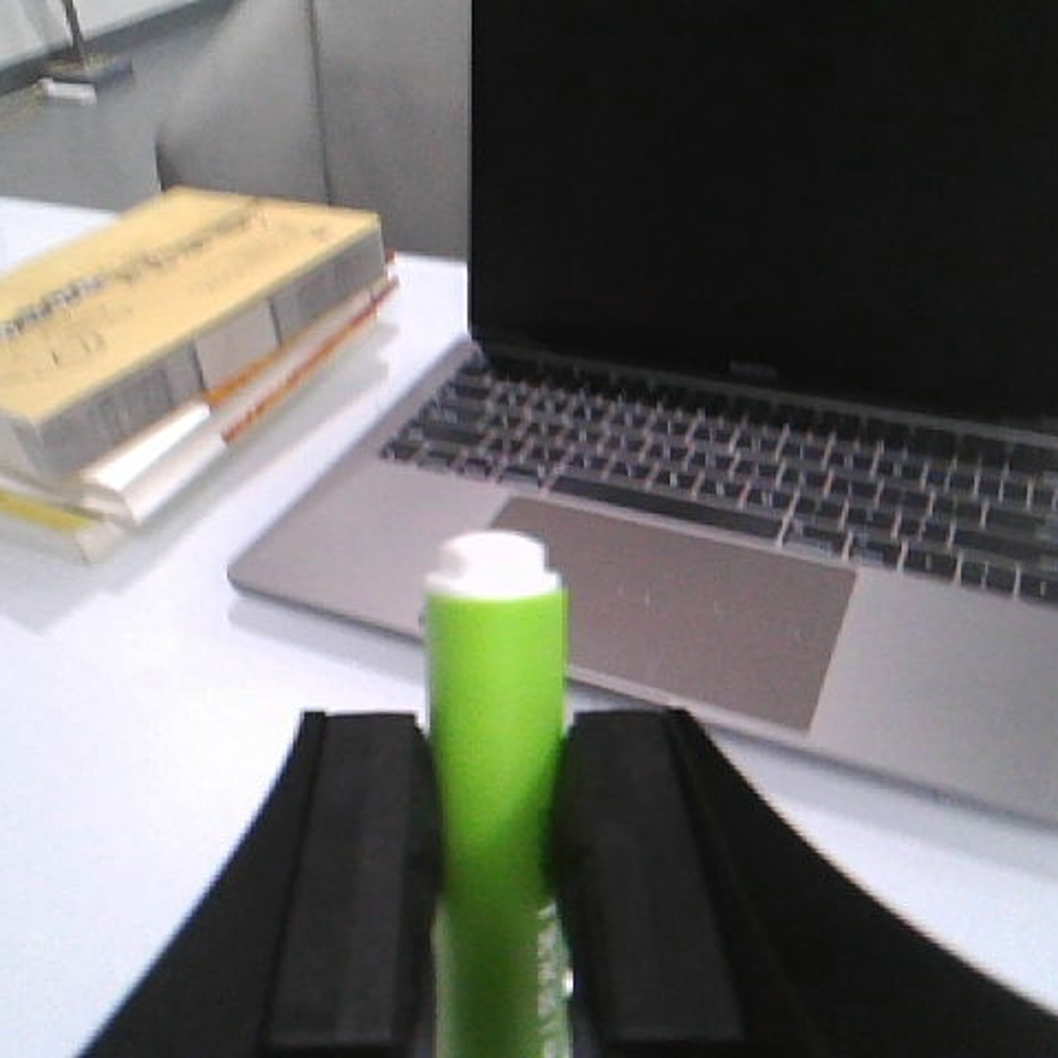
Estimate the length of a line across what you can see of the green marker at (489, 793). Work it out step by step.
Actual size ≈ 1.1 cm
Endpoints: (439, 794), (553, 793)
Size in pixels = √((553 − 439)² + (794 − 793)²) = 114 px
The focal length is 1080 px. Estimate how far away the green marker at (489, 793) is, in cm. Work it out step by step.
Depth = focal length × actual size / size in pixels = 1080 × 1.1 / 114 = 10.4 cm
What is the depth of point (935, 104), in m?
0.42
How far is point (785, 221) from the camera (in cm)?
46.7
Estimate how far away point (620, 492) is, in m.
0.44
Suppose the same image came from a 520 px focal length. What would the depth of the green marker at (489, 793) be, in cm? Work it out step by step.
Depth = focal length × actual size / size in pixels = 520 × 1.1 / 114 = 5.0 cm
